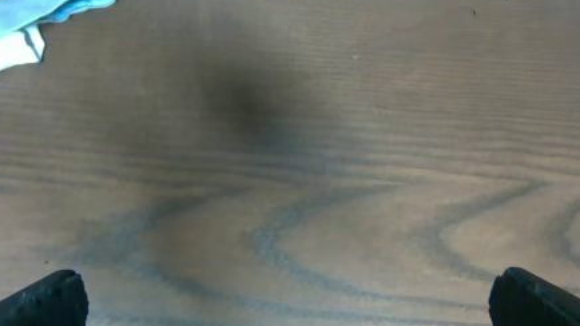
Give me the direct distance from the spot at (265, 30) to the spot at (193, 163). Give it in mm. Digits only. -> 114
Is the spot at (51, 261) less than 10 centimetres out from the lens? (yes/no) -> no
